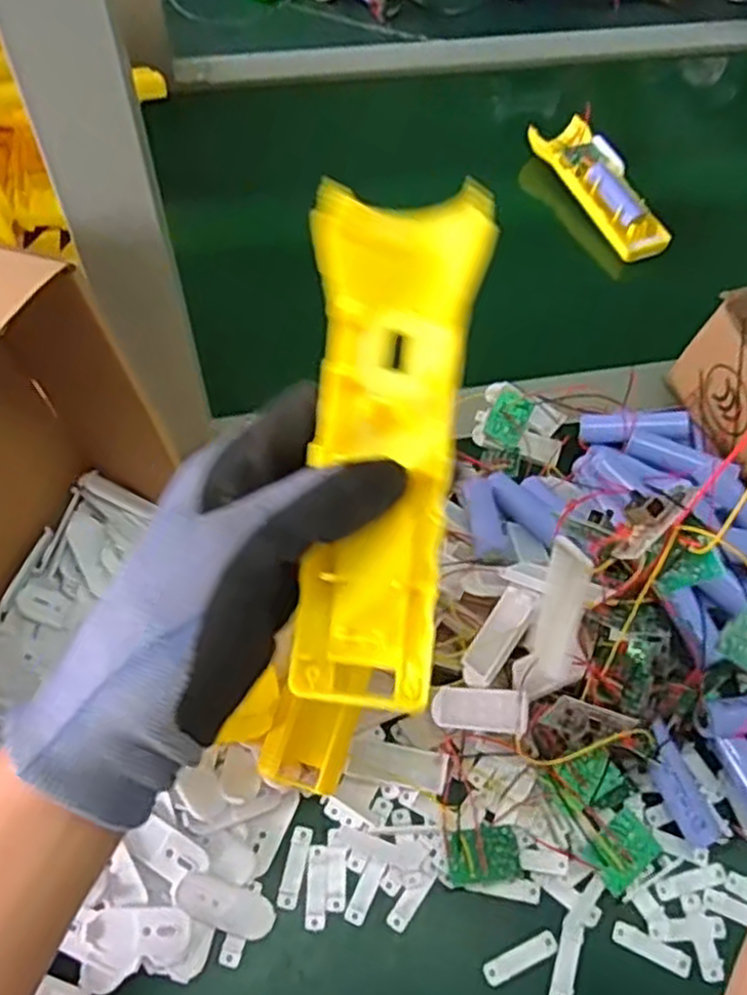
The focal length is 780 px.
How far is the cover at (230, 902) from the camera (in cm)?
37.0
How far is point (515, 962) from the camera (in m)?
0.370
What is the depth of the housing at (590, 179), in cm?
65.1
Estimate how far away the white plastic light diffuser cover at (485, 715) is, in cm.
38.8
